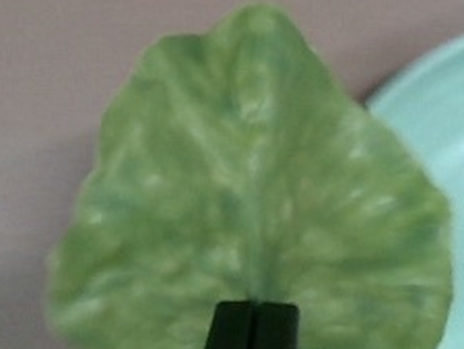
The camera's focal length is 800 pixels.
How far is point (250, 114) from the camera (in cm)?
18.6
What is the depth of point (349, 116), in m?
0.192
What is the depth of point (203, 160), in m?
0.183
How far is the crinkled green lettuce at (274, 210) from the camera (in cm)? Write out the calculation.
Real size: about 8.7 cm
Endpoints: (97, 150), (450, 271)
Size in the image = sqrt((450 - 97)^2 + (271 - 150)^2) = 373 px
Distance = focal length * real size / size in the image = 800 * 8.7 / 373 = 18.7 cm
